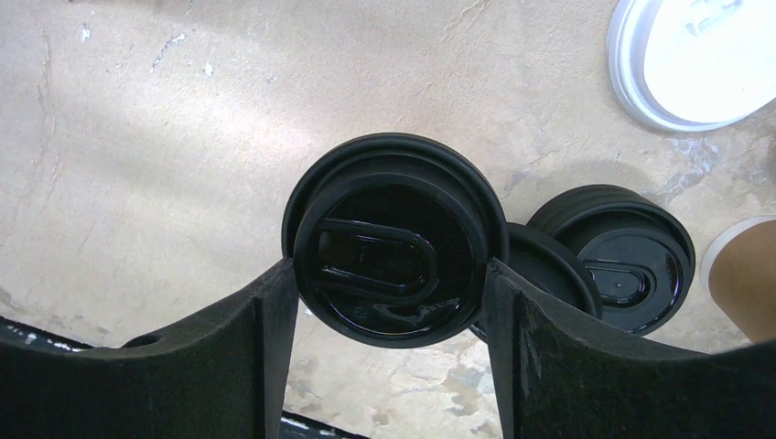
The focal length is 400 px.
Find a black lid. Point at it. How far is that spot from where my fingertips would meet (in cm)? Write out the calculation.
Where the fingertips would meet: pixel (391, 266), depth ≈ 15.0 cm
Black lid: pixel (394, 237), depth ≈ 13.9 cm
Ahead = object depth - fingertip depth = 13.9 - 15.0 = -1.1 cm
Right of the fingertips ≈ 0.1 cm
Down from the fingertips ≈ -1.1 cm
Total distance = √(ahead² + right² + down²) = √((-1.1)² + 0.1² + (-1.1)²) = 1.6 cm
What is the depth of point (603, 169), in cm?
22.9
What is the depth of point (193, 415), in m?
0.067
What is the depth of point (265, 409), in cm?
10.2
